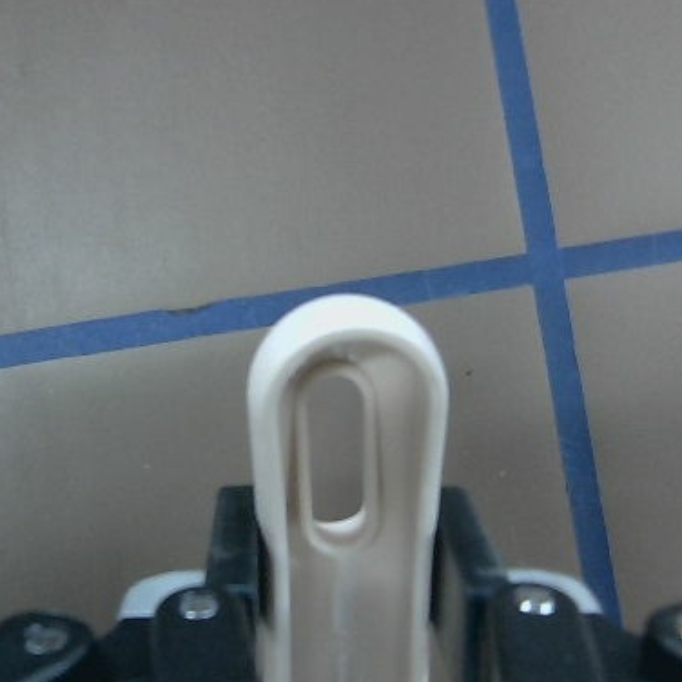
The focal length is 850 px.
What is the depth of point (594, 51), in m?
0.264
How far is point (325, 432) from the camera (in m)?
0.255
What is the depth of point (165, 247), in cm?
25.9
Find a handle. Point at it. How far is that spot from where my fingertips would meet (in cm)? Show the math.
Where the fingertips would meet: at (345, 526), depth ≈ 15.9 cm
Handle: at (345, 626), depth ≈ 16.2 cm
Ahead = object depth - fingertip depth = 16.2 - 15.9 = 0.3 cm
Right of the fingertips ≈ 0.0 cm
Down from the fingertips ≈ 2.0 cm
Total distance = √(ahead² + right² + down²) = √(0.3² + 0.0² + 2.0²) = 2.0 cm
